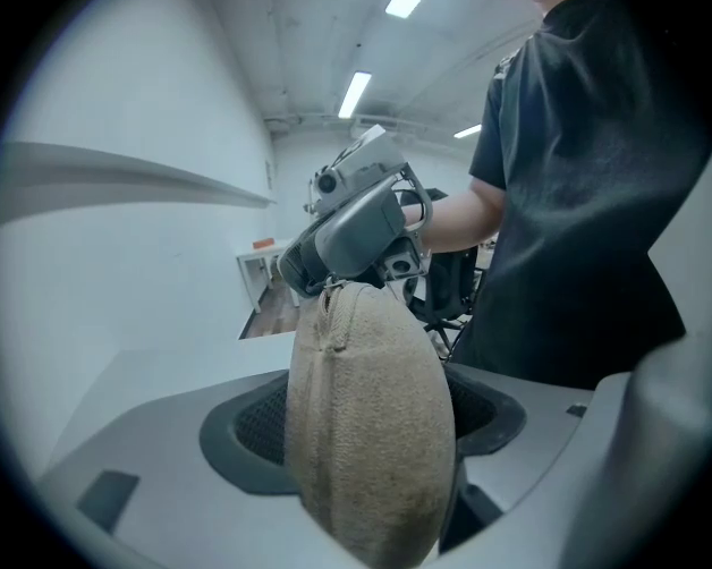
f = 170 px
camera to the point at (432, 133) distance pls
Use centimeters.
Around 332.2cm.
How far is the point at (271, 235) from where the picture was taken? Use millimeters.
Approximately 3593mm.
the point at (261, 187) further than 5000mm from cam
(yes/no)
no
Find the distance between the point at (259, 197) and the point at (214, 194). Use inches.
Around 52.3in, point to point.
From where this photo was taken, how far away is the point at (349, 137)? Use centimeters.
It's 365.4cm away.
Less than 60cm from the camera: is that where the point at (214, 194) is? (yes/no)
no
